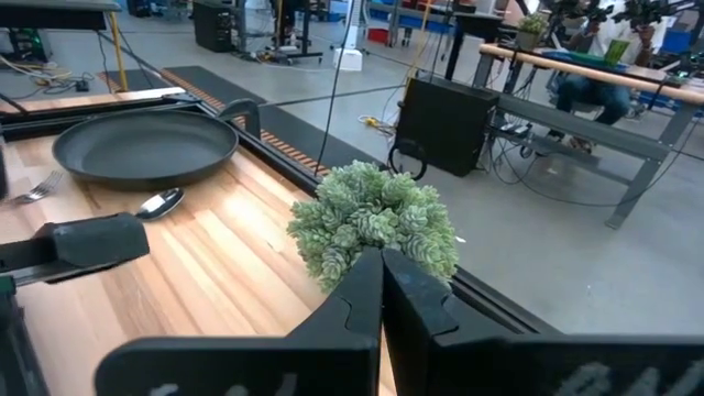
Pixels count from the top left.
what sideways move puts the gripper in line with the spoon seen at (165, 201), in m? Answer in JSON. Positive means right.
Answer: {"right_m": -0.243}
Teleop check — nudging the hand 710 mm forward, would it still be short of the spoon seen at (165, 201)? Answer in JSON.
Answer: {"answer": false}
